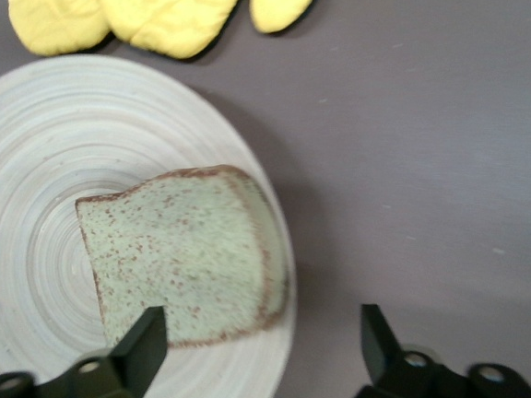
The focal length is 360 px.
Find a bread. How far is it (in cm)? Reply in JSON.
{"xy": [182, 257], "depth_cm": 20.6}
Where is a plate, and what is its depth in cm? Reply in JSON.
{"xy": [72, 137], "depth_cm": 24.5}
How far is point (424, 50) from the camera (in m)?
0.23
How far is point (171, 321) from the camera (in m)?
0.21
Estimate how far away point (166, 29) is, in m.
0.23
